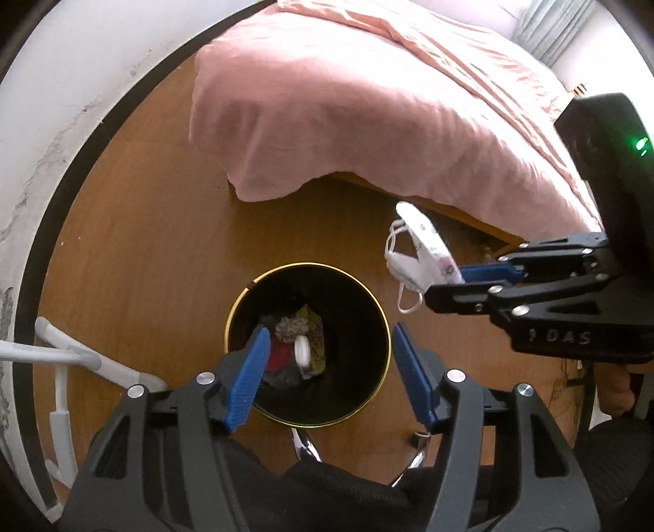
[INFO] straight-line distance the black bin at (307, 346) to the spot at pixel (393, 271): 402mm.
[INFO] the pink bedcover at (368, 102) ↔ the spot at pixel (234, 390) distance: 349mm.
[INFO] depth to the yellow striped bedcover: No yellow striped bedcover visible.
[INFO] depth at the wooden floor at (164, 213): 582mm.
